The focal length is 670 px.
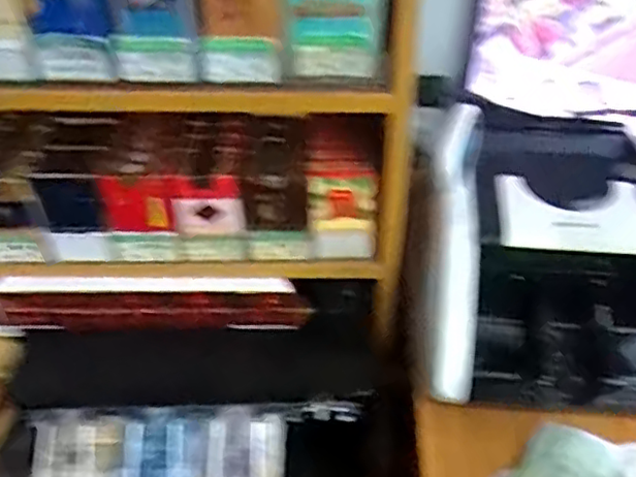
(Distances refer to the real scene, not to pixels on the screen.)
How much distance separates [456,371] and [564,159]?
26.0 centimetres

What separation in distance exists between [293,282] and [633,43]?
1.498ft

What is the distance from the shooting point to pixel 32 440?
62.3cm

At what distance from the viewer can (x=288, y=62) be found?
507mm

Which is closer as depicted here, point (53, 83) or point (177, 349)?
point (53, 83)

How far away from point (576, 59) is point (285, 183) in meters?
0.41

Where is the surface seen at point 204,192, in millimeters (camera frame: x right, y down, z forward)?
(-97, -40, 585)

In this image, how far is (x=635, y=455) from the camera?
21.13 inches

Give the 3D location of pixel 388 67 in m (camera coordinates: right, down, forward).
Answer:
(0.055, -0.132, 0.518)

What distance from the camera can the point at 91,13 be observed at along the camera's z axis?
51.1cm

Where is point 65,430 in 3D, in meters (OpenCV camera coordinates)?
(-0.233, 0.177, 0.631)

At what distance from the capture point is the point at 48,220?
0.62 metres

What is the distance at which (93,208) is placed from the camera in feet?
2.01

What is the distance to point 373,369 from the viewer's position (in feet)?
2.24

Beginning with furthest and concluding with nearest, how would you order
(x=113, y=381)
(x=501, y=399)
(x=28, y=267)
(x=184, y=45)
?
(x=113, y=381) > (x=28, y=267) > (x=501, y=399) > (x=184, y=45)

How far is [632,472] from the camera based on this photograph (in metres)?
0.53

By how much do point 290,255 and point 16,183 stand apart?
24.4cm

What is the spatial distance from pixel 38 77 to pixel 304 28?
0.21m

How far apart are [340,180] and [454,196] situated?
0.329 feet

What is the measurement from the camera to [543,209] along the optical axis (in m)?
0.57

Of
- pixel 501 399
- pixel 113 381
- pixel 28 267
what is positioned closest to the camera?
pixel 501 399

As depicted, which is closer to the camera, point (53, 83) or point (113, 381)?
point (53, 83)

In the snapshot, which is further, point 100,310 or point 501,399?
point 100,310
